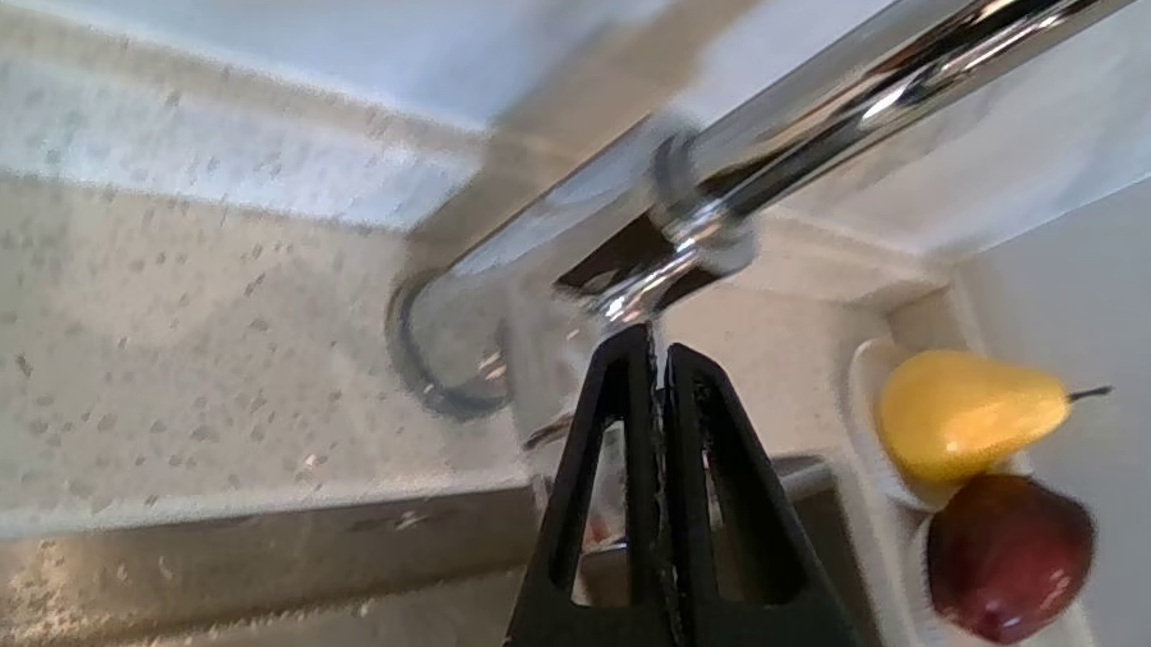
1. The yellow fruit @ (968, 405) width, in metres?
0.084 m
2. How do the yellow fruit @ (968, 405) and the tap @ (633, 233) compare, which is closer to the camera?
the tap
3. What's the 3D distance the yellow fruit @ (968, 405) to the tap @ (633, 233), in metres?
0.297 m
